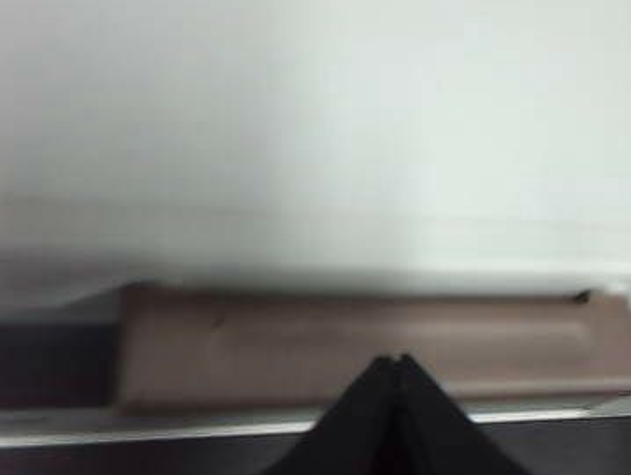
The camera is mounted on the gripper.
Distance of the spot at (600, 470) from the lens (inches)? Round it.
16 inches
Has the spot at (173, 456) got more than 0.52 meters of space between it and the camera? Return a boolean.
False
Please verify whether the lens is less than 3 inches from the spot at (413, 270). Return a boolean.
False
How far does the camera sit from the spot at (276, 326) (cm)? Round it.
19 centimeters
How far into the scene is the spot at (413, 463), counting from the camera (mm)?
100 millimeters
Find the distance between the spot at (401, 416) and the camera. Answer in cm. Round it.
11 centimeters
